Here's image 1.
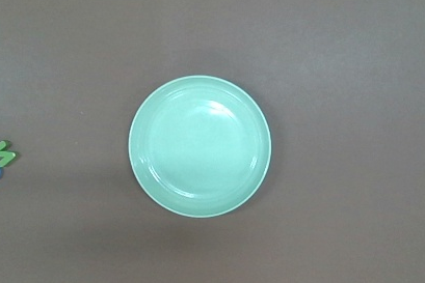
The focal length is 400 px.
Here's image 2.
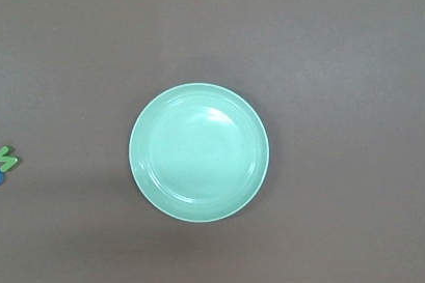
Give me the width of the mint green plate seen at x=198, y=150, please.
approximately 0.199 m
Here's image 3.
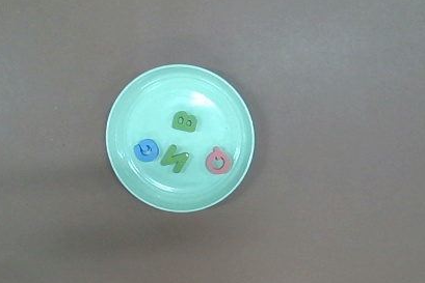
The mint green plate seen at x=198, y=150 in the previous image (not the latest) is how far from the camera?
approximately 0.591 m
